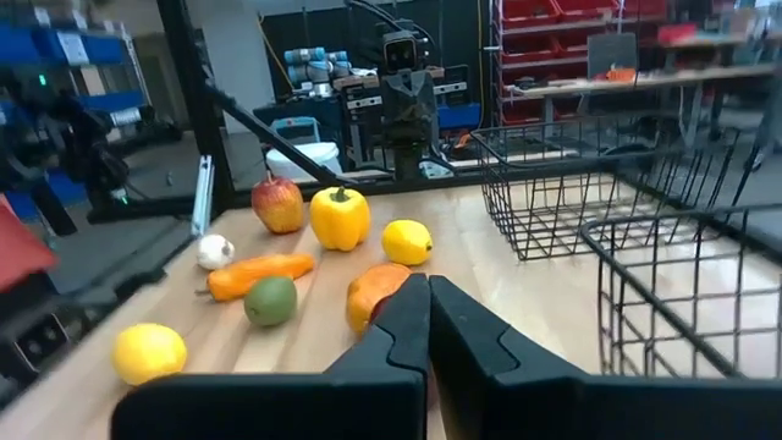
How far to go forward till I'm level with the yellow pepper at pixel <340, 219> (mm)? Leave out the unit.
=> 378
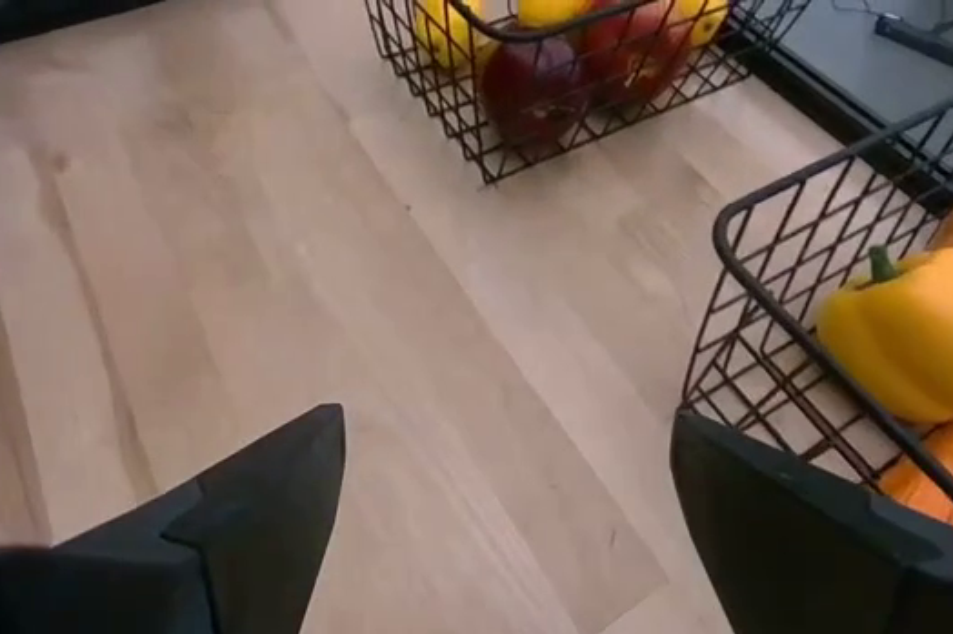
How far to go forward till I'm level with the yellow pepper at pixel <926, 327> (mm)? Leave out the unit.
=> 153
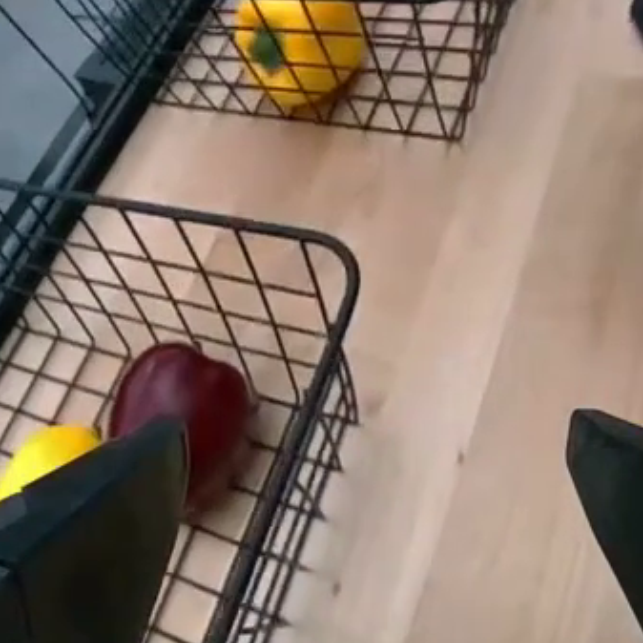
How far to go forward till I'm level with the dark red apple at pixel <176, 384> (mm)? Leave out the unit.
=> 160
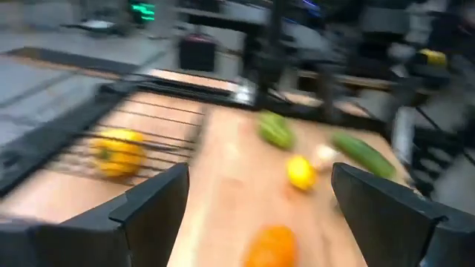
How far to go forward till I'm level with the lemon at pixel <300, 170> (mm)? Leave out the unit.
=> 298
